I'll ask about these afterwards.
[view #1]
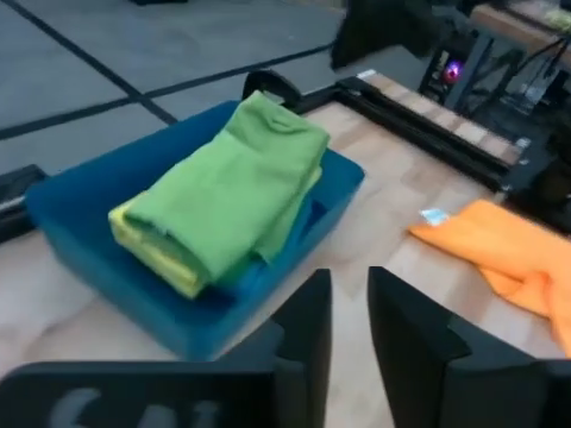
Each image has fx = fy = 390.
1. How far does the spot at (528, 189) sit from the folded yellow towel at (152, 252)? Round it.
50 centimetres
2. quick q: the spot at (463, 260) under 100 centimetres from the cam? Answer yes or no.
yes
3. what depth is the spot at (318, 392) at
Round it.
6 centimetres
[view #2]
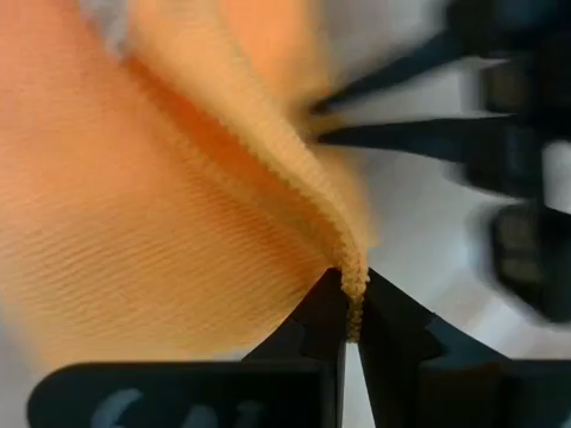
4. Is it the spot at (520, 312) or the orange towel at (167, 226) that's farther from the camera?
the spot at (520, 312)
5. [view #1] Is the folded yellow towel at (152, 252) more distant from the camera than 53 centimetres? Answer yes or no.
no
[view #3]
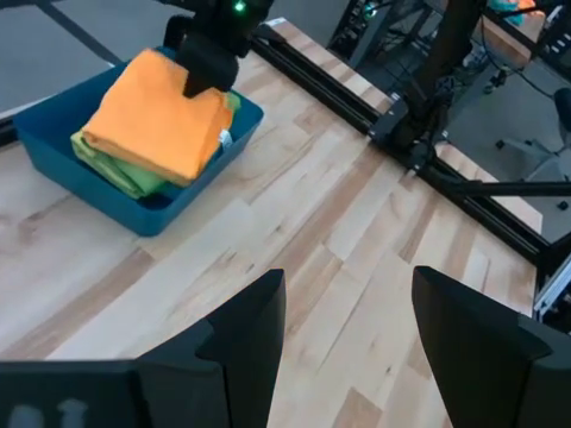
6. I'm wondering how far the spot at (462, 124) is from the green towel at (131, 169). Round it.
291 centimetres
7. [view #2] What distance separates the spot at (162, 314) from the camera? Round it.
14 centimetres
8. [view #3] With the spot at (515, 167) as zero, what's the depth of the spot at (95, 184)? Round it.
-234 centimetres
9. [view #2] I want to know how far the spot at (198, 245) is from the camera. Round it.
15 centimetres
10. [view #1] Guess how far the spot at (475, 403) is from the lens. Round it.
5 centimetres
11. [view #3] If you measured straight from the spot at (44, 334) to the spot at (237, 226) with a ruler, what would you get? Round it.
24 centimetres
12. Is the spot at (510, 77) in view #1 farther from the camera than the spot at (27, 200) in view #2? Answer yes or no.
yes
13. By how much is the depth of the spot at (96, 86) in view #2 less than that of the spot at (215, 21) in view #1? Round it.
290 centimetres
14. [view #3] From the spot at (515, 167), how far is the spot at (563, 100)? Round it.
54 centimetres
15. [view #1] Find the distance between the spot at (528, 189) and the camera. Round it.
52 centimetres
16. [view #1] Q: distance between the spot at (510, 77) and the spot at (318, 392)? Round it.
302 centimetres
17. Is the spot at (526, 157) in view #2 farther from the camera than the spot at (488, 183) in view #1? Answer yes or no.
no
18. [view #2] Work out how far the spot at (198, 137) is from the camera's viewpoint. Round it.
14 centimetres
